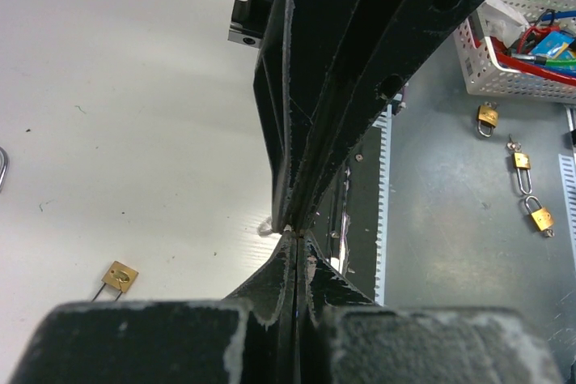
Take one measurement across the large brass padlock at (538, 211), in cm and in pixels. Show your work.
Actual span ~ 7.1 cm
Edge pixels: (529, 196), (552, 234)
Apparent span = sqrt((552 - 529)**2 + (234 - 196)**2) = 44 px
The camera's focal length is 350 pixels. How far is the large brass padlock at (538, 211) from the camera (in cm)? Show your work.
Depth = focal length * actual span / apparent span = 350 * 7.1 / 44 = 56.5 cm
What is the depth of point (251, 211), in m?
0.468
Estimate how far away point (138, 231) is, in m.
0.426
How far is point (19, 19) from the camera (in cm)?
47.5
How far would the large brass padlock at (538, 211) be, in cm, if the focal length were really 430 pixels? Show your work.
Depth = focal length * actual span / apparent span = 430 * 7.1 / 44 = 69.4 cm
